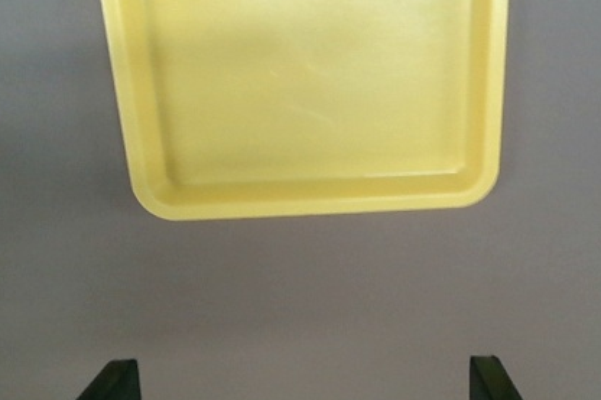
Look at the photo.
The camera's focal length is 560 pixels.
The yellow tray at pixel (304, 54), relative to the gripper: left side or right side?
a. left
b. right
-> a.
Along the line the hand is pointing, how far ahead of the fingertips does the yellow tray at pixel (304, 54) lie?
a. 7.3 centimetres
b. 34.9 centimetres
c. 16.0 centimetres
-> b.
